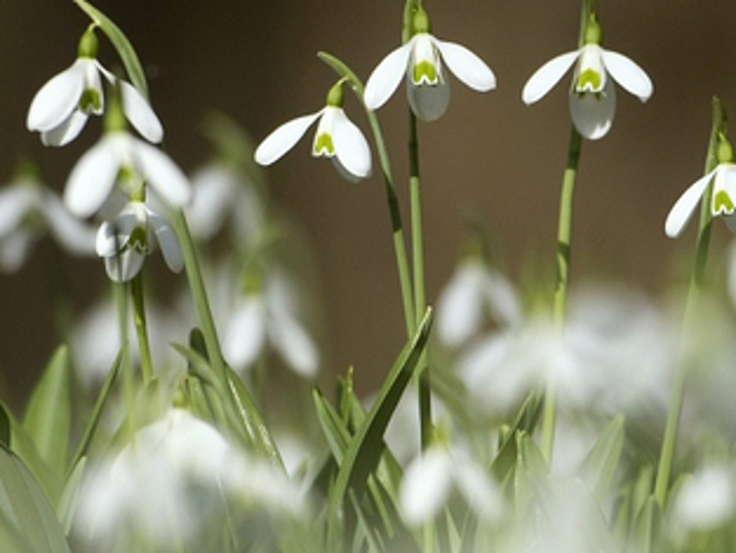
Q: Let me know the depth of the tall snowdrop stem with flower at (x=690, y=300).
1. 456 mm 2. 322 mm 3. 228 mm 4. 646 mm
A: 1.
Q: How far off is the drooping flower head at (x=591, y=76) from whoever took this picture?
1. 790 mm 2. 450 mm
A: 2.
